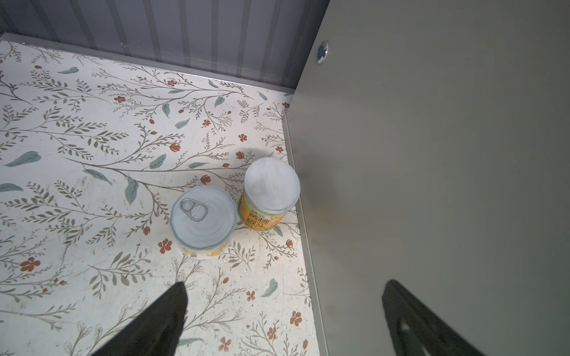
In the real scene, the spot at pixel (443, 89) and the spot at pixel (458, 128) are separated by 28 mm, point to point.
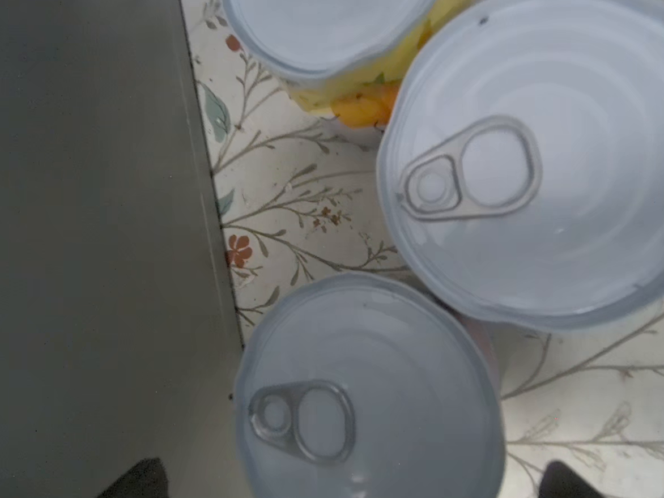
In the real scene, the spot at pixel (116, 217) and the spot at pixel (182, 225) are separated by 31 mm, point to point.
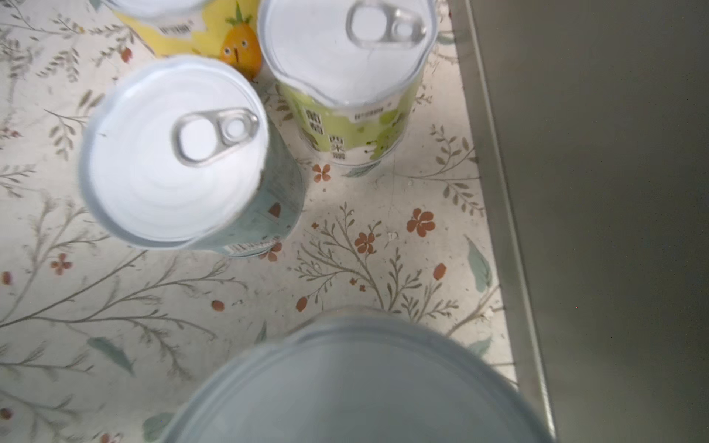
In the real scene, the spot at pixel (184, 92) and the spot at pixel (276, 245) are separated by 84 mm, point to point.
